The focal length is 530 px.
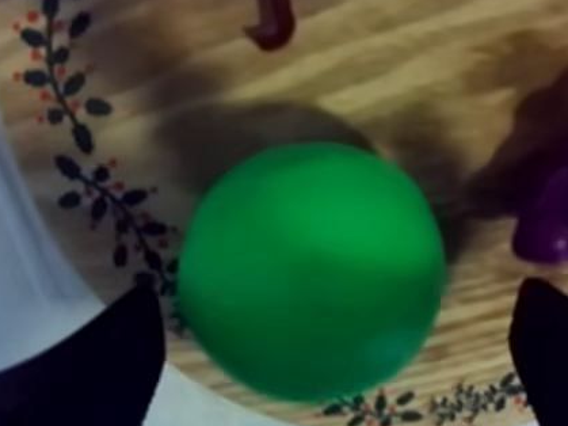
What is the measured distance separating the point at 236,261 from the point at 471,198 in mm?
85

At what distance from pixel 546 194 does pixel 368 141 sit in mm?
58

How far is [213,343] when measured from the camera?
0.143 meters

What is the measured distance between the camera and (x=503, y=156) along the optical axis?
16.4cm

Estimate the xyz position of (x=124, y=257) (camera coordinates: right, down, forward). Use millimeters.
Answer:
(-56, 15, 176)

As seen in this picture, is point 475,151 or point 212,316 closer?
point 212,316

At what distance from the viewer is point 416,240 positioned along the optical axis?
5.36 inches

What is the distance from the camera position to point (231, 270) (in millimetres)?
134

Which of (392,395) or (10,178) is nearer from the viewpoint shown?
(10,178)

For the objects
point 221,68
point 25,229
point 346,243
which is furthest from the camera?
point 25,229

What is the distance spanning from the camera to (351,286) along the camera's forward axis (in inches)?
5.16

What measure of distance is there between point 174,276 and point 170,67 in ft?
0.232

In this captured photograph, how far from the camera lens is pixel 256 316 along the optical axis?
0.135 metres

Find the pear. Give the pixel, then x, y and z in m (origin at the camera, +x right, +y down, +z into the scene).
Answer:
[308, 254], at (0.006, 0.010, 0.130)

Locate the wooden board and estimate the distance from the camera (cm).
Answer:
(338, 63), 15.4 cm

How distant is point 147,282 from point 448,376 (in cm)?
12.3

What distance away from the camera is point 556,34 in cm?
14.7

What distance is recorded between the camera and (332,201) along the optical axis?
0.131m

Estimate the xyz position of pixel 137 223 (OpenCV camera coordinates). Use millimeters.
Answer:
(-49, 3, 172)
